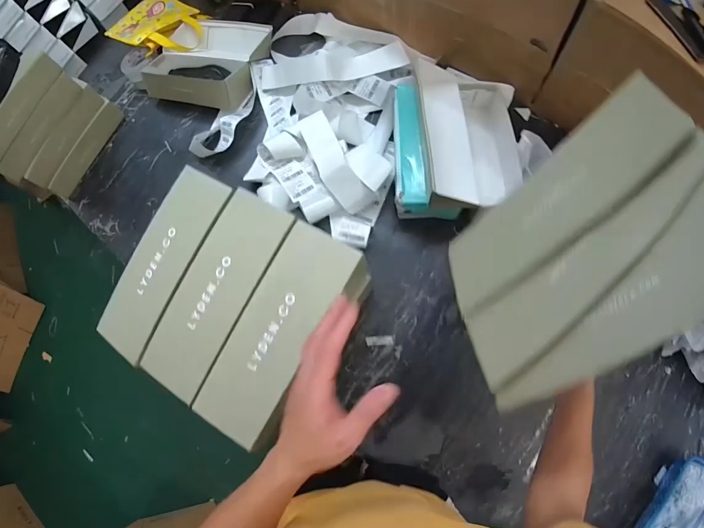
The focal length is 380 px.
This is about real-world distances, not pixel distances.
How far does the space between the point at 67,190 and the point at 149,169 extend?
13.26 inches

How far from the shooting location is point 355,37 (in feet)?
2.846

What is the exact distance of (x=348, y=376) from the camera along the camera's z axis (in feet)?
2.483

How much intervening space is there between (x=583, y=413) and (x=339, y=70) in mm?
833

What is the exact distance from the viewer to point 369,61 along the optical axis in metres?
0.814

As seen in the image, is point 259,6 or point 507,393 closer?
point 507,393

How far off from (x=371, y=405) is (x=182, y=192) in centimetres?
42.7

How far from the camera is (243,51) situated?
2.766 feet

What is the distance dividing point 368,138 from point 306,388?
2.074 ft

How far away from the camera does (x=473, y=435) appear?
0.710 m

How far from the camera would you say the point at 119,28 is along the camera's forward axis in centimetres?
92.8

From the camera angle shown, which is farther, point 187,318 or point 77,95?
point 77,95

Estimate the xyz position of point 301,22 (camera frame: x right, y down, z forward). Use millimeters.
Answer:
(-138, -684, 911)

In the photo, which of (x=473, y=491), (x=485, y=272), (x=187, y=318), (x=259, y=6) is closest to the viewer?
(x=485, y=272)

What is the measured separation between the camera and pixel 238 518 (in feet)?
1.008

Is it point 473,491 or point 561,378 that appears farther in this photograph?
point 473,491

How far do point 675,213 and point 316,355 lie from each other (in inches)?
13.36

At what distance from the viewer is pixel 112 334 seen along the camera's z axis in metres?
0.500

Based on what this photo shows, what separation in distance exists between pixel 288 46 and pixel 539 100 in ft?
2.358

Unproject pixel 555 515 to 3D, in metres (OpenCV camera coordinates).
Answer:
(0.270, 0.327, 0.361)

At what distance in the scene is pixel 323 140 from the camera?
0.786 meters

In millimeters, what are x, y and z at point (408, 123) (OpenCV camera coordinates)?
(119, -296, 755)

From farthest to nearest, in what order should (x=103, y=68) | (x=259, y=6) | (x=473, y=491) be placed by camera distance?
(x=103, y=68) > (x=259, y=6) > (x=473, y=491)
